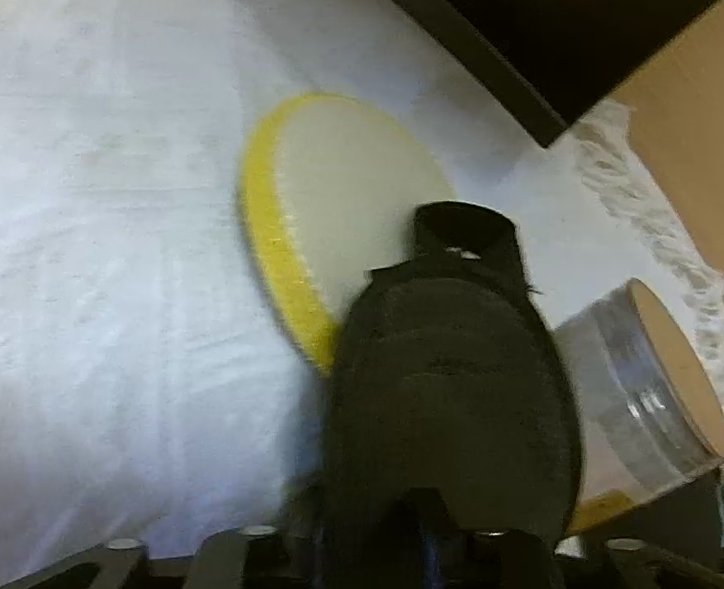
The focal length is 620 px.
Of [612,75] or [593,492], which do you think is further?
[612,75]

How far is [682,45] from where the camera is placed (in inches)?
14.60

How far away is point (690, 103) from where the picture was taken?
0.389m

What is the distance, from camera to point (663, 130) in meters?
0.404

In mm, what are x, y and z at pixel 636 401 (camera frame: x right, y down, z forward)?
(86, 33, 179)

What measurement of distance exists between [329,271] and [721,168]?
1.255 feet

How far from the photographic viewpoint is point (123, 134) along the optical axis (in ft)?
0.504

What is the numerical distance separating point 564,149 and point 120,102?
0.929 ft

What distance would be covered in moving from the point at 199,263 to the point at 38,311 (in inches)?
1.65

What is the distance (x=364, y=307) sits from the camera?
0.509 feet

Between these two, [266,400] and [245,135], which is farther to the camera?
[245,135]

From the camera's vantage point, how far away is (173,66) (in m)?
0.175

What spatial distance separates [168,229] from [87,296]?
0.088ft

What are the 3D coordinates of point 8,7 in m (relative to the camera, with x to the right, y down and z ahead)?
(-0.100, -0.083, 0.141)

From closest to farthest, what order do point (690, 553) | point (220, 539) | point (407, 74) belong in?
point (220, 539) < point (690, 553) < point (407, 74)

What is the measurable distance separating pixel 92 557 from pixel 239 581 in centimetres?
2.5

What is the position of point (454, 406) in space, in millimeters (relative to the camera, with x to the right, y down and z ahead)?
(22, 27, 146)

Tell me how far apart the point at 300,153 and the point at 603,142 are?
0.262m

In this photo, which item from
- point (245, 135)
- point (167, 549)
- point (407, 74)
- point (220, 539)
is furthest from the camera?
point (407, 74)

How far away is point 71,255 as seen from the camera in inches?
5.24

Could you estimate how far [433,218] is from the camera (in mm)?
201

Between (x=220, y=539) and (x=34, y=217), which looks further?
(x=34, y=217)

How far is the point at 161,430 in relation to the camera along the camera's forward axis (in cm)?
13.7
